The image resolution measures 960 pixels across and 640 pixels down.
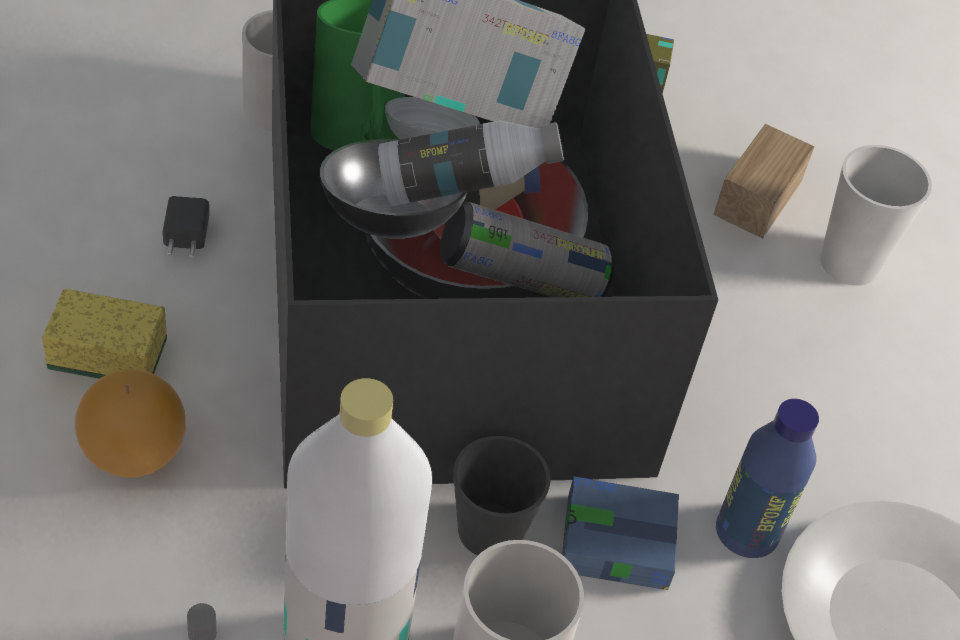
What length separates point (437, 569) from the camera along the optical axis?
1.178m

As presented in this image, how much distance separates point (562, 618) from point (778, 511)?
191 mm

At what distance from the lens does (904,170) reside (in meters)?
1.380

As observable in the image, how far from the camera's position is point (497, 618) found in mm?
1147

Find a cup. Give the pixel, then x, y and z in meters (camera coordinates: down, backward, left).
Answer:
(498, 489), at (0.132, -1.206, -0.014)

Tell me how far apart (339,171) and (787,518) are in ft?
1.451

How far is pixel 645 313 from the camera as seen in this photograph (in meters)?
1.092

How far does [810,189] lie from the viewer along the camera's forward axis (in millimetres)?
1496

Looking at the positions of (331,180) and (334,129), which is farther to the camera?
(334,129)

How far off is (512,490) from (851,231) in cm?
40.3

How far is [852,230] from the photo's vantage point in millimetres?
1365

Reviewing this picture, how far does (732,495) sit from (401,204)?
34.8 cm

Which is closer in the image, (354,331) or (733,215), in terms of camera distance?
(354,331)

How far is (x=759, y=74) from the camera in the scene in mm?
1599

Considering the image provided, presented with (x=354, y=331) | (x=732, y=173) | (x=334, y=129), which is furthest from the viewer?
(x=732, y=173)

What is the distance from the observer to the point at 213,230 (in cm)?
137.7

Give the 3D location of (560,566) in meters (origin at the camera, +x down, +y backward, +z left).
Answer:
(0.170, -1.070, -0.056)

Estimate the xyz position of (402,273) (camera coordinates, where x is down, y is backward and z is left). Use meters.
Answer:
(-0.038, -1.276, 0.064)
